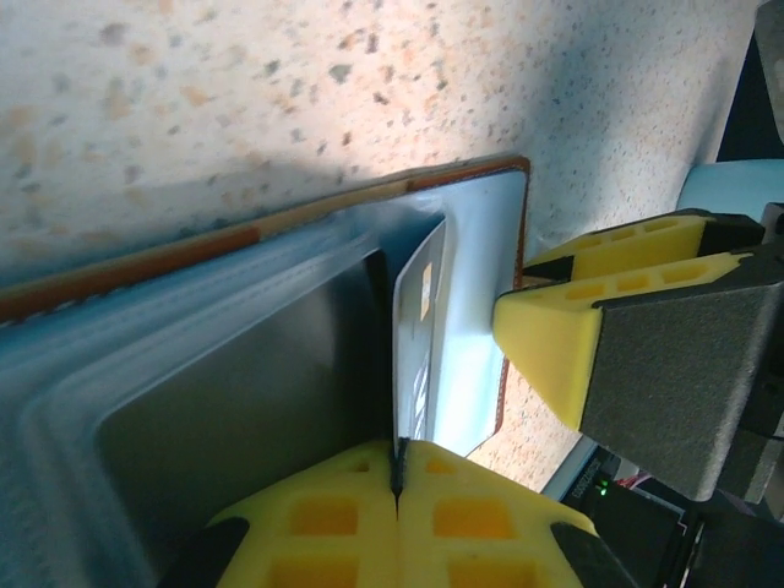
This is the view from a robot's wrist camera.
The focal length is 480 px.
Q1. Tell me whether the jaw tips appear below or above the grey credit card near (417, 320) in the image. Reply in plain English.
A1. In the image, the jaw tips are below the grey credit card near (417, 320).

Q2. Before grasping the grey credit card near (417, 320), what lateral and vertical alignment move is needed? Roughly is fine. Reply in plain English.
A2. Correction is 0.00 m right and 0.02 m up.

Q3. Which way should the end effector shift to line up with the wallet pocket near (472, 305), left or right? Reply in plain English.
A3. Easy: right.

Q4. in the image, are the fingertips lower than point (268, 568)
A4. No.

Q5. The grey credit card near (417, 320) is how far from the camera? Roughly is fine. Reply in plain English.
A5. That's 0.11 m.

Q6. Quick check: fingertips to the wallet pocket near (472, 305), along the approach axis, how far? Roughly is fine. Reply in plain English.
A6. About 0.06 m, forward only.

